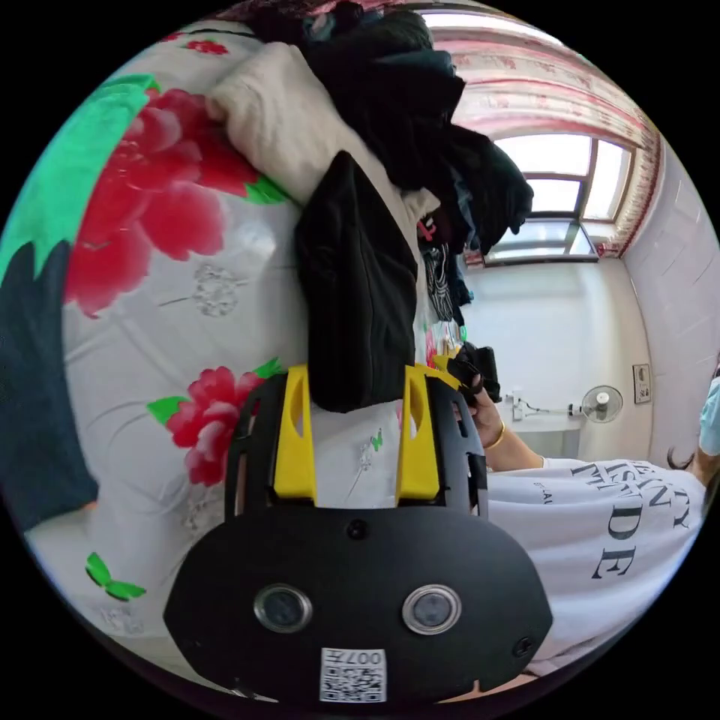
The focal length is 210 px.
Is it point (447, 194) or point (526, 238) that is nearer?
point (447, 194)

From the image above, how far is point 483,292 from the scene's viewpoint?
2155mm

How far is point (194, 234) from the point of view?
0.093m

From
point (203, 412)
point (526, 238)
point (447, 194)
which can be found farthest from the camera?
point (526, 238)

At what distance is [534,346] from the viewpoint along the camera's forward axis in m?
1.830

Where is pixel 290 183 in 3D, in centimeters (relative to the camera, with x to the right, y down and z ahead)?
(-6.6, -16.9, 14.5)

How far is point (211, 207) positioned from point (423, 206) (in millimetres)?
512

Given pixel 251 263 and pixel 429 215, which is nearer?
pixel 251 263

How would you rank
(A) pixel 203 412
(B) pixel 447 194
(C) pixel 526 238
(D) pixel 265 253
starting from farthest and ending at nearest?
(C) pixel 526 238 → (B) pixel 447 194 → (D) pixel 265 253 → (A) pixel 203 412

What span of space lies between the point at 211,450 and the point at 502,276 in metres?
2.830

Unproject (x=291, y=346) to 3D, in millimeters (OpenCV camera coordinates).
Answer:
(-60, -17, 173)

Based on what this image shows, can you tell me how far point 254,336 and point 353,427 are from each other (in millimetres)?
154

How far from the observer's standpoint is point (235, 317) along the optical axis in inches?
5.00

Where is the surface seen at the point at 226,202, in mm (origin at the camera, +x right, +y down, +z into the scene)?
(-101, -122, 108)

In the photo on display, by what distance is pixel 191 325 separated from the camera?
0.099m

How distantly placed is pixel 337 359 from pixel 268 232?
0.124 m

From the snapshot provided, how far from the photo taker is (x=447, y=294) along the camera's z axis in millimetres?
816

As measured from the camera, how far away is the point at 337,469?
0.206 meters

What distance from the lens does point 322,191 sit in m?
0.150

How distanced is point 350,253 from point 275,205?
8.6cm

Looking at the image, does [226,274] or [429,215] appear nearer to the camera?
[226,274]

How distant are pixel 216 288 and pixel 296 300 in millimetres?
76

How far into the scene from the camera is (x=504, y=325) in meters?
2.022
